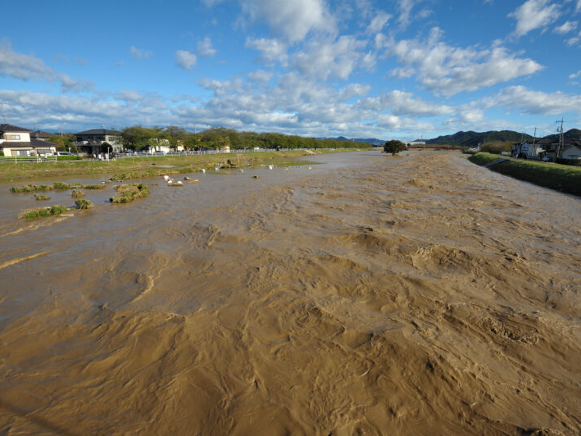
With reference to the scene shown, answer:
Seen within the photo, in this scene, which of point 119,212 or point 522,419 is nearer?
point 522,419

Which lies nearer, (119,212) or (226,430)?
(226,430)

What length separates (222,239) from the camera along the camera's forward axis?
10568 mm

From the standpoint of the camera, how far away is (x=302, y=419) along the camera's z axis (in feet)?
11.8

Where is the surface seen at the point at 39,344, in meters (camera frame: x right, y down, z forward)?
(-4.54, 2.29, 5.01)

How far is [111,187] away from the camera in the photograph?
25.0 m

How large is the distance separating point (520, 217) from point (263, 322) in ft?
47.9

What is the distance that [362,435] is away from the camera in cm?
339

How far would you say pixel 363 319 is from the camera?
18.3 feet

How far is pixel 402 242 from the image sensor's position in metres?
9.80

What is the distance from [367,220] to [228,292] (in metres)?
8.12

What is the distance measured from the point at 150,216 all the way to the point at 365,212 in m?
11.1

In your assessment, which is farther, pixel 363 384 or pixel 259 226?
pixel 259 226

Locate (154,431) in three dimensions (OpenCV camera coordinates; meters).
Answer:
(-1.70, 2.67, 3.48)

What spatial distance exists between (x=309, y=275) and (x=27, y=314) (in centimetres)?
637

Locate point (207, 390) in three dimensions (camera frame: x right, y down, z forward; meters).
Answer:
(-1.21, 2.51, 4.06)

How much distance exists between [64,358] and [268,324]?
3478 millimetres

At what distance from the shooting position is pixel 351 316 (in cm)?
565

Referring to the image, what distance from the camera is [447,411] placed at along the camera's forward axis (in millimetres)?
3680

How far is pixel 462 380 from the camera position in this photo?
4057 mm

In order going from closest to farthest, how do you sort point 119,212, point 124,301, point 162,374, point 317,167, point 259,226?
point 162,374
point 124,301
point 259,226
point 119,212
point 317,167

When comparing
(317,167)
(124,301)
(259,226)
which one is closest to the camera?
(124,301)

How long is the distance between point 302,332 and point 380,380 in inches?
61.6
